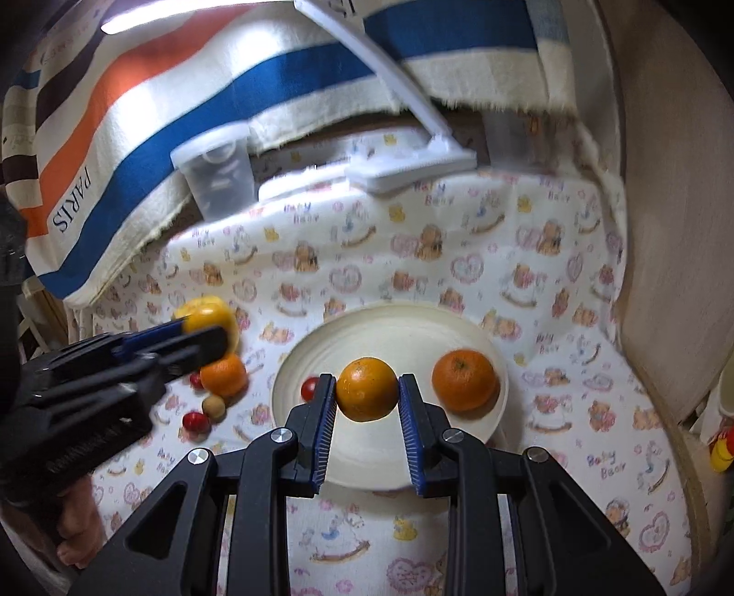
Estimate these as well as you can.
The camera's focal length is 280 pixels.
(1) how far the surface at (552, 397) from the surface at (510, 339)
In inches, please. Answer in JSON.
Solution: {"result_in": 3.4}
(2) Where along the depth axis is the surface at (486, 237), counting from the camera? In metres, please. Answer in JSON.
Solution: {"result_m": 0.264}
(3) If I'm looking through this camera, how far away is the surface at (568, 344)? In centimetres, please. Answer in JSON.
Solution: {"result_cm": 26.6}
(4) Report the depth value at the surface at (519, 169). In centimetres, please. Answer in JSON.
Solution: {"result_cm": 23.7}
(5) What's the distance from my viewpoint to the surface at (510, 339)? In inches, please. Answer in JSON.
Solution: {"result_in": 10.9}
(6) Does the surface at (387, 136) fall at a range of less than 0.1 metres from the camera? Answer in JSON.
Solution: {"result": false}
